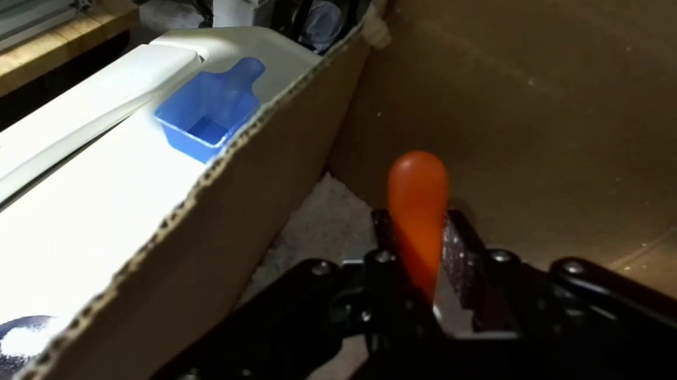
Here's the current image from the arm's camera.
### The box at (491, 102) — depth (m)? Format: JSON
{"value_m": 0.168}

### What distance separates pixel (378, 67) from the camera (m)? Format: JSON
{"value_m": 0.177}

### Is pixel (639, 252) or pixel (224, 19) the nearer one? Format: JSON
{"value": "pixel (639, 252)"}

